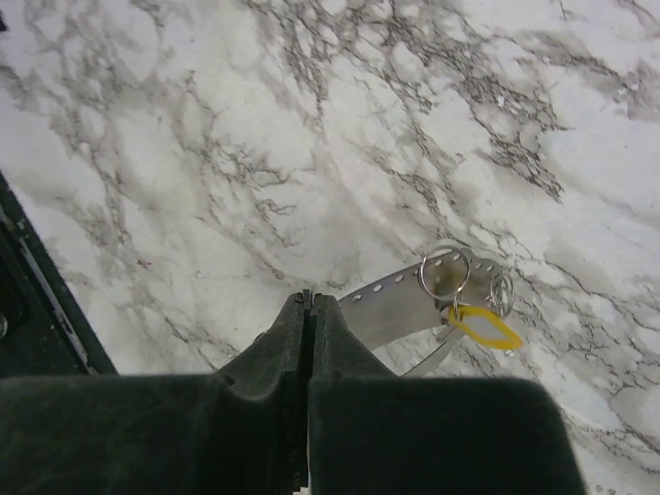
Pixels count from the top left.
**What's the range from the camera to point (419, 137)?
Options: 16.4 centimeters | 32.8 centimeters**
32.8 centimeters

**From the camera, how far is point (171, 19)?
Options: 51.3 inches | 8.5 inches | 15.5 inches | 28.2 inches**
15.5 inches

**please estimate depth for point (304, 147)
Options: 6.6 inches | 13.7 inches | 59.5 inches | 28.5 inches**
13.7 inches

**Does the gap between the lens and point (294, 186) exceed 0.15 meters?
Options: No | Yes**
Yes

